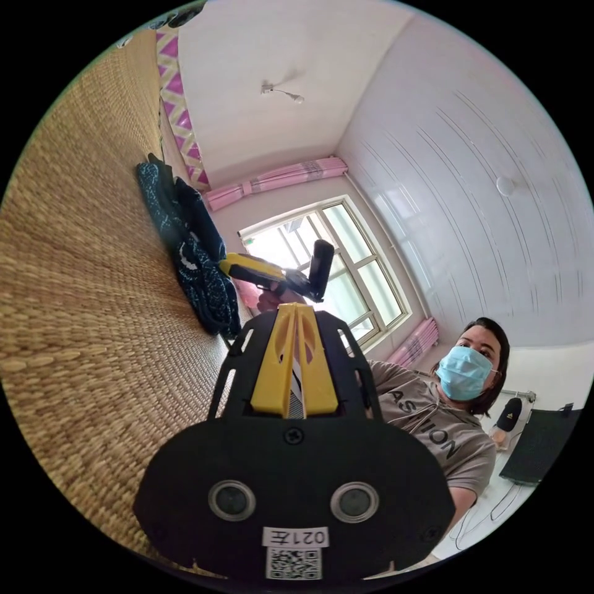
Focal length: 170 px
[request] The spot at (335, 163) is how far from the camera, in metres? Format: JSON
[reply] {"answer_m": 2.93}
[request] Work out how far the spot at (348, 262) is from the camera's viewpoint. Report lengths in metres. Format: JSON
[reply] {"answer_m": 3.12}
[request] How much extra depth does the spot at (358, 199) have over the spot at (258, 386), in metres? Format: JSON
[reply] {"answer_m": 3.12}
